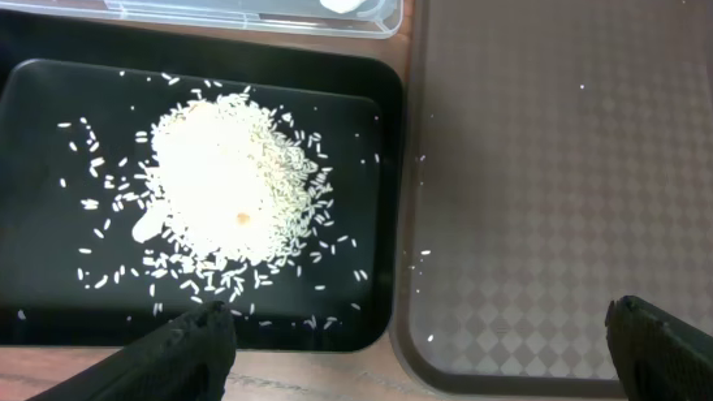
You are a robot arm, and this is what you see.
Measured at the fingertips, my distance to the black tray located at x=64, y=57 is 32.5cm.
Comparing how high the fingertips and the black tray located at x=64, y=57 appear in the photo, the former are lower.
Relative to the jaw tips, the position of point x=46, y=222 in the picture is higher.
